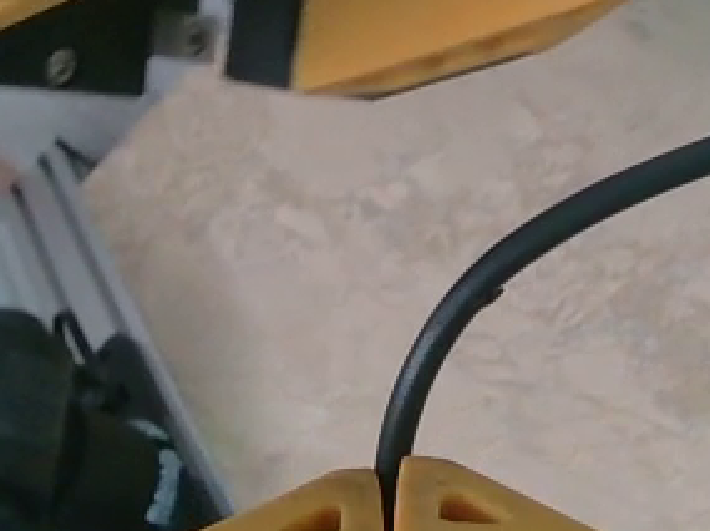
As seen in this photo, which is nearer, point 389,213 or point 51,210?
point 389,213

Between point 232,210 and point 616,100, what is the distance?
0.239m

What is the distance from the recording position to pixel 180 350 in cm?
55.8

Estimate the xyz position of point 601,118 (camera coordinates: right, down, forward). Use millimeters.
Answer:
(117, -70, 458)

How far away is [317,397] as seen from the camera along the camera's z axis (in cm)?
48.7

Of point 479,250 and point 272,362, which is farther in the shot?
point 272,362

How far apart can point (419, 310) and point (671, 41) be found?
0.175 meters

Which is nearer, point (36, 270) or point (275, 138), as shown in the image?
point (275, 138)

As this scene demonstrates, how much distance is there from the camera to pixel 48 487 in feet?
1.401

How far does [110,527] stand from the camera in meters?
0.475

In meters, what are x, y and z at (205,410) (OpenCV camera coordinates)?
(-0.078, 0.075, 0.528)

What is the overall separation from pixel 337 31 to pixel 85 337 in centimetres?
43.2

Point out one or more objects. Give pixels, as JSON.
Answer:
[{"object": "thin black cable", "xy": [643, 178]}]

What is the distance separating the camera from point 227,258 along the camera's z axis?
569 millimetres

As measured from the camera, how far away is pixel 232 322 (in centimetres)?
54.4

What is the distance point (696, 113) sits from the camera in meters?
0.428

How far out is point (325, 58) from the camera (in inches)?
6.11

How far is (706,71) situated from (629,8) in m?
0.061
